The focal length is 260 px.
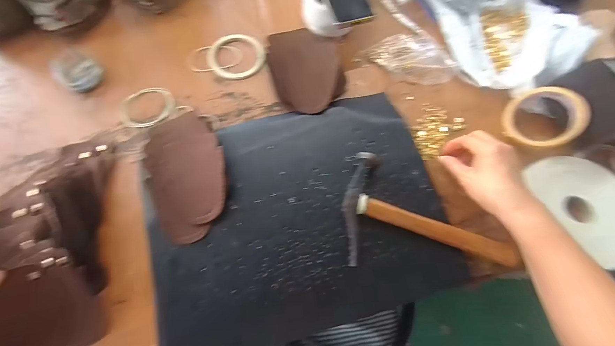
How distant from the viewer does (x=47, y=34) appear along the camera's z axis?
1.490ft

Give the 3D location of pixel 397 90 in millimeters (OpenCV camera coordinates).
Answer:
(159, -144, 460)

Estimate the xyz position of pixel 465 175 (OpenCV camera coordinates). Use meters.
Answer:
(0.216, 0.004, 0.358)

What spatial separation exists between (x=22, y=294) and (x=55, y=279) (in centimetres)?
3.1

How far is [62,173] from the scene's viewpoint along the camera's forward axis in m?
0.372

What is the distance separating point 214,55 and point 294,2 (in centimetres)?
19.1

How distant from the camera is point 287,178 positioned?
38.7cm

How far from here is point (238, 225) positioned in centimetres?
36.4

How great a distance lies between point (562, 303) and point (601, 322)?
3.1 centimetres

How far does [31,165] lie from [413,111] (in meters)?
0.610

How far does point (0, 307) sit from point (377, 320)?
479mm

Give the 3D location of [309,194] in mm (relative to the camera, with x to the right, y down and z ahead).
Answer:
(3, 31, 381)

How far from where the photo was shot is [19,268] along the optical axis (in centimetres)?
29.6

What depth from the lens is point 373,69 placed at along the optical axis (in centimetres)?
46.7

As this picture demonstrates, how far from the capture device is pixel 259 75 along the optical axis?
46.5 cm

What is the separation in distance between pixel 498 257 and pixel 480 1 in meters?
0.470

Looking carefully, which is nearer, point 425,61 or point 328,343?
point 328,343

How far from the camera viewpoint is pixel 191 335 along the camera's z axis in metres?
0.314

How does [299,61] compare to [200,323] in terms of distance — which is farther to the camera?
[299,61]

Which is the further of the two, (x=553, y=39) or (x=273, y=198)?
(x=553, y=39)

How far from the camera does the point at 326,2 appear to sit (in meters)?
0.439
